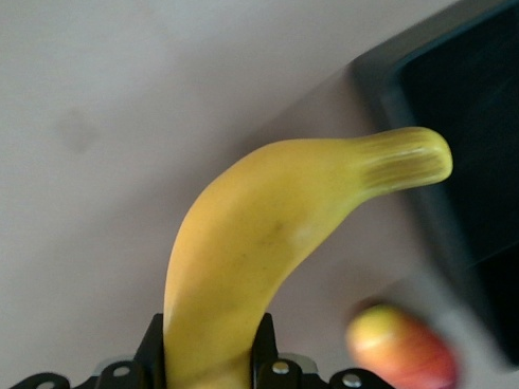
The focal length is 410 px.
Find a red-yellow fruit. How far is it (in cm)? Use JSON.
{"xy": [389, 341], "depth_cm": 33.5}
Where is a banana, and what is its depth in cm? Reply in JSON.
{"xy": [273, 206], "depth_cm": 12.0}
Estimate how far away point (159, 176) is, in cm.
32.2
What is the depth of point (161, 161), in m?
0.318
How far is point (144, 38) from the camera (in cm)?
28.9
